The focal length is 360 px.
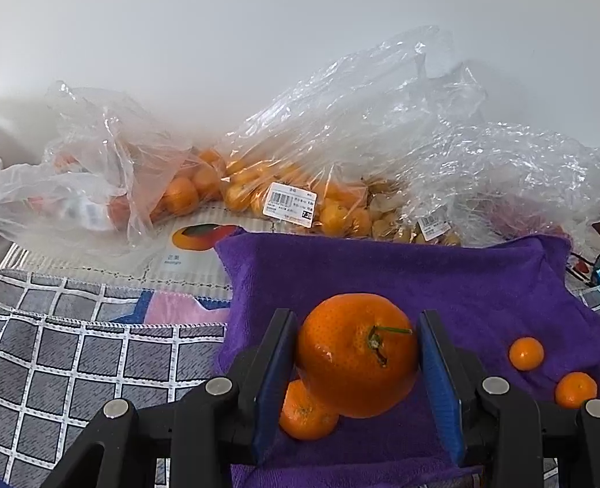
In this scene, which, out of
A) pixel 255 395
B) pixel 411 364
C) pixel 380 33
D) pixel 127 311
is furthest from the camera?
pixel 380 33

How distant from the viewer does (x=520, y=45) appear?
1.148ft

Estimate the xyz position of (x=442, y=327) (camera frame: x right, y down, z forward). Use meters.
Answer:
(0.042, 0.026, 0.099)

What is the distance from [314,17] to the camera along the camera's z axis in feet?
1.127

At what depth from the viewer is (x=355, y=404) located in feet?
0.334

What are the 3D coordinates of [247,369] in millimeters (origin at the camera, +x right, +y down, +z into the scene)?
(-14, 32, 88)

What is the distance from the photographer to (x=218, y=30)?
0.349 metres

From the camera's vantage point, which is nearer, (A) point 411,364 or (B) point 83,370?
(A) point 411,364

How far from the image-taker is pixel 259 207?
0.381m

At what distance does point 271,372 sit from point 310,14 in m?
0.386

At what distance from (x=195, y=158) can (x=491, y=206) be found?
34.5cm

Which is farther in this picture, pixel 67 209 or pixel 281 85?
pixel 281 85

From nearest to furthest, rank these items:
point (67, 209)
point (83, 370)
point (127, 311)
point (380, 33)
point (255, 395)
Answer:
point (255, 395) < point (83, 370) < point (127, 311) < point (67, 209) < point (380, 33)

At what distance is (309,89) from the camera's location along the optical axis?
1.087ft

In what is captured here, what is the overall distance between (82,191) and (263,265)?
0.530ft

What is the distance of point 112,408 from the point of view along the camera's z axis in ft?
0.234

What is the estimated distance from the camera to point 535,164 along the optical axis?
0.289m

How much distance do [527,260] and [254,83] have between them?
383 mm

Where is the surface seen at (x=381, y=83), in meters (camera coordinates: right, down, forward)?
(0.080, -0.164, 0.329)

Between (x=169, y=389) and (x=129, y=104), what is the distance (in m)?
0.235

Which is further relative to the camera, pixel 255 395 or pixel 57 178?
pixel 57 178

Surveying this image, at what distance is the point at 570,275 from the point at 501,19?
352 millimetres

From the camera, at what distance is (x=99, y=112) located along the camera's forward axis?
0.716ft
